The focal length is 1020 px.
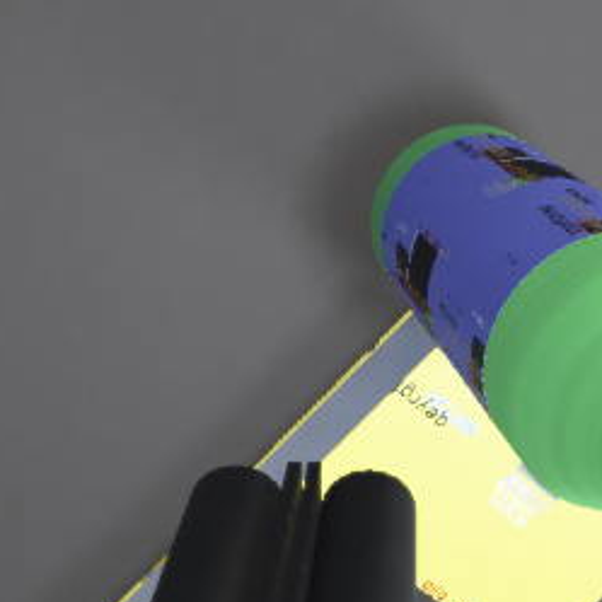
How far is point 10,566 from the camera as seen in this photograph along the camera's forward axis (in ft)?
1.20

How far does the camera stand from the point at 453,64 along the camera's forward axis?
12.82 inches

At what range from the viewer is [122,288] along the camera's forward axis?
13.20 inches

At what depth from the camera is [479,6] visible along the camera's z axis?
320 millimetres

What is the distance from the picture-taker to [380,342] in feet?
1.18

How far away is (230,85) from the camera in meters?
0.32

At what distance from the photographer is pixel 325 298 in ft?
1.15
